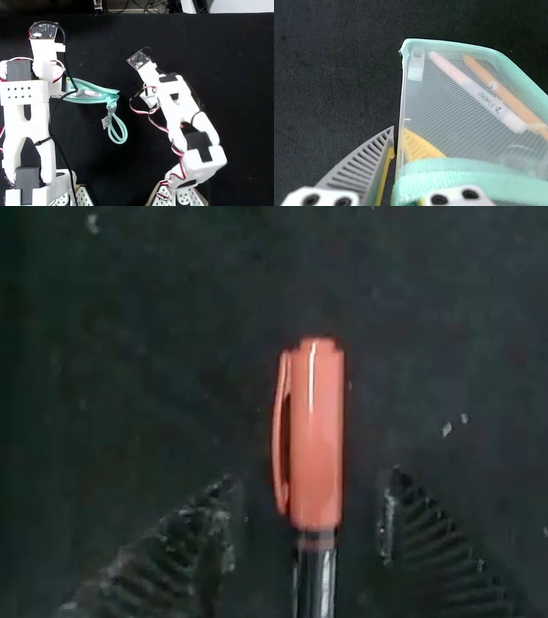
Range to the red-capped pen at (309, 425)?
around 125 millimeters

How far into the scene is the spot at pixel (339, 265), counting from the camera?
around 130 millimeters

From this vantage point, how far off is the spot at pixel (220, 231)?
around 127 millimeters

